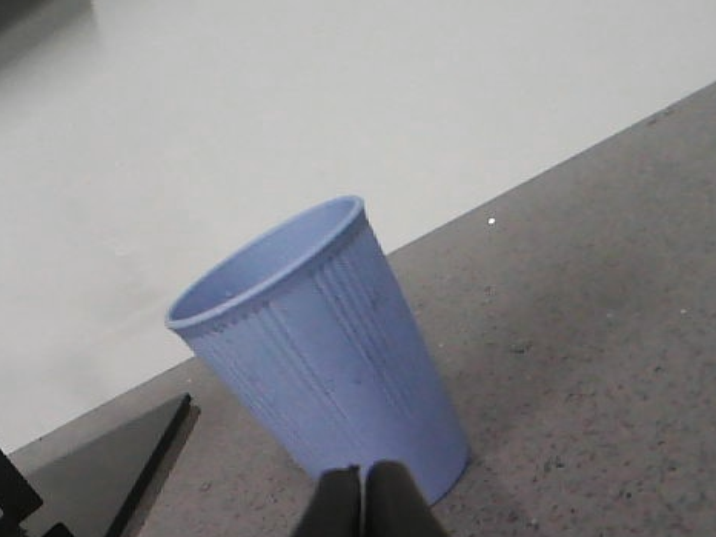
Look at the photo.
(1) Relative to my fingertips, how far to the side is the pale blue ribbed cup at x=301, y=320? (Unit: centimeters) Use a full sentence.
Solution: The side-to-side move that centers the gripper on the pale blue ribbed cup at x=301, y=320 is 1.9 cm to the left.
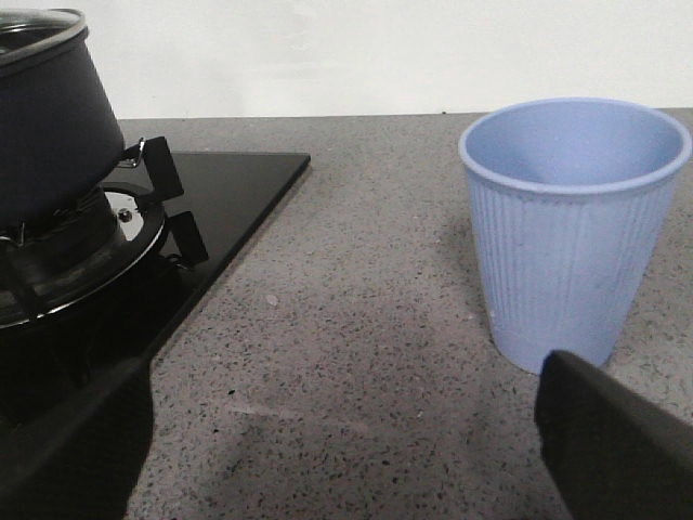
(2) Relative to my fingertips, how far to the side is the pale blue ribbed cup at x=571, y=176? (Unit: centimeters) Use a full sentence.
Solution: The side-to-side move that centers the gripper on the pale blue ribbed cup at x=571, y=176 is 9.9 cm to the right.
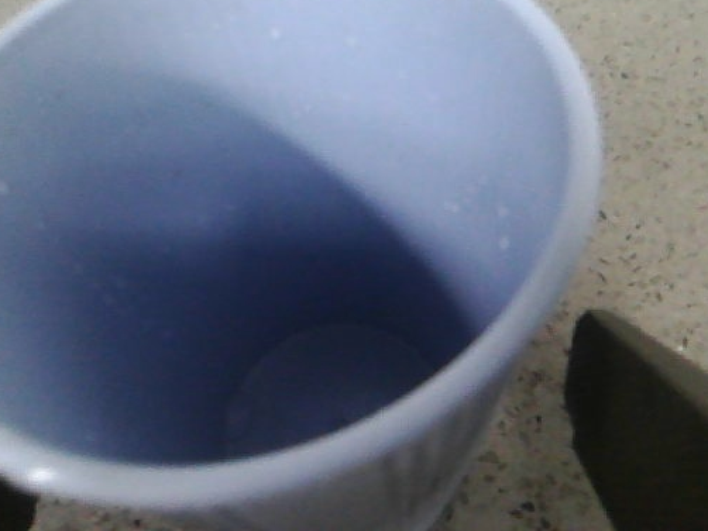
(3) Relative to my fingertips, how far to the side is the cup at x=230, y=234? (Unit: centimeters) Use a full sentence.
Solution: The side-to-side move that centers the gripper on the cup at x=230, y=234 is 2.0 cm to the left.
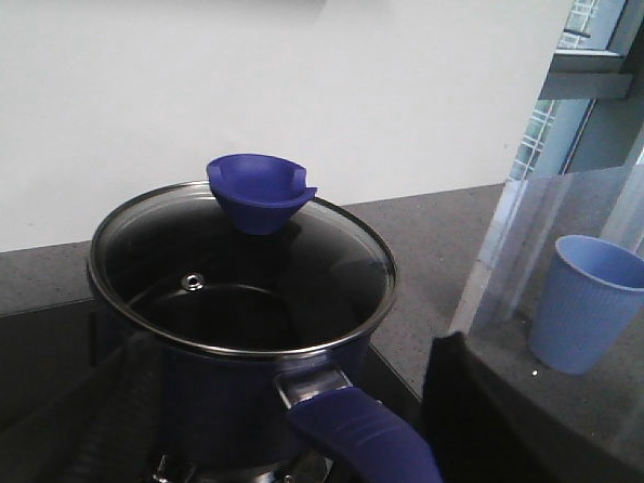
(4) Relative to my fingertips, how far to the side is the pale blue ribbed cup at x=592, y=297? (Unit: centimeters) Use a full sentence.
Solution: The side-to-side move that centers the gripper on the pale blue ribbed cup at x=592, y=297 is 23.8 cm to the right.
